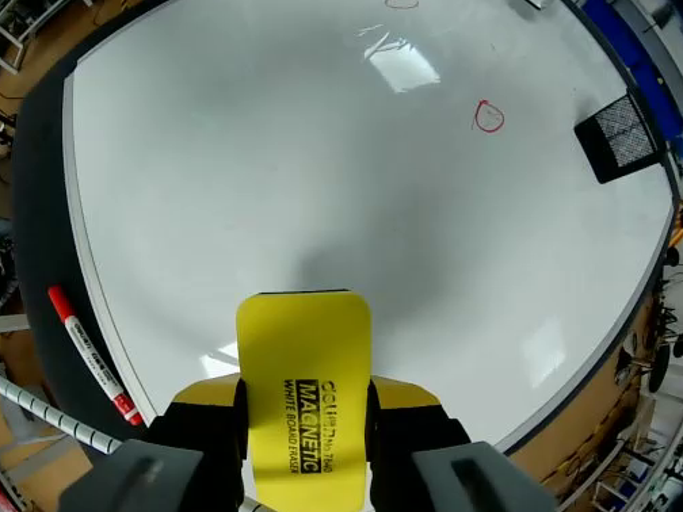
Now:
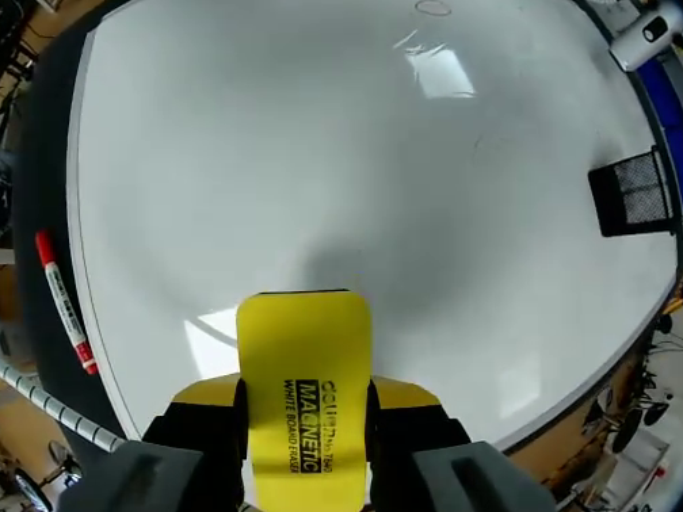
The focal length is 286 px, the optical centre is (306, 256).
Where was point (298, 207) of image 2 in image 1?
[317, 215]
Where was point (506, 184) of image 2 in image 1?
[496, 155]
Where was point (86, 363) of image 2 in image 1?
[128, 414]
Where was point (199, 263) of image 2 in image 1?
[232, 287]
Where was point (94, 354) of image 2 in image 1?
[136, 404]
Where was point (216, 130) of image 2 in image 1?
[220, 157]
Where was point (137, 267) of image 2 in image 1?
[167, 305]
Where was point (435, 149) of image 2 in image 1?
[428, 136]
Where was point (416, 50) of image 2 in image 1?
[388, 48]
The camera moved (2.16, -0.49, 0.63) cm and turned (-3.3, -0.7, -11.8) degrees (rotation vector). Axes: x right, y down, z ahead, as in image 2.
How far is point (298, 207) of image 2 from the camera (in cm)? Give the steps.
In image 1: (317, 215)
Lens distortion: small
Without the rotation = (317, 215) rotated by (3.3, 0.7, 11.8) degrees = (331, 202)
Parallax in x = 331 − 298 = 33 px
Pixels from centre = 331 − 306 = 25 px
Depth = (focal length × move right − pixels from centre × move ahead) ÷ parallax = (286 × 2.16 − 25 × 0.63) ÷ 33 = (617.76 − 15.75) ÷ 33 = 602.01 ÷ 33 = 18.2 cm
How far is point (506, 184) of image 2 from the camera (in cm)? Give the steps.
In image 1: (496, 155)
Lens distortion: too large to triangulate
Depth ≈ 17.9 cm
